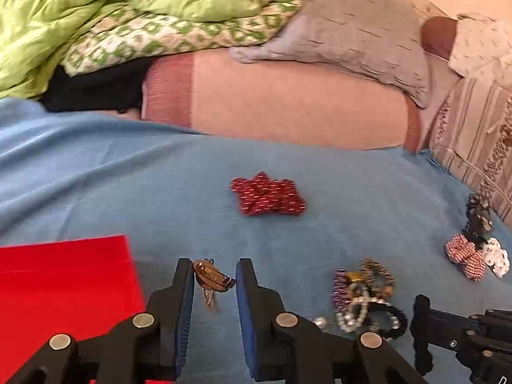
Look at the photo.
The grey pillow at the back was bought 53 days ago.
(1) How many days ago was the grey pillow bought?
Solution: The grey pillow was bought 53 days ago.
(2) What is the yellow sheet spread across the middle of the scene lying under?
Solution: The sheet is blue, not yellow; it's under the hair accessories.
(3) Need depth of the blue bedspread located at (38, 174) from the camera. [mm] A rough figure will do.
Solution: Around 347 mm
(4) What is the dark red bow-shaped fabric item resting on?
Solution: The dark red bow-shaped item is resting on the blue cloth.
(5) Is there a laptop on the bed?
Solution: No, there is no laptop in view.
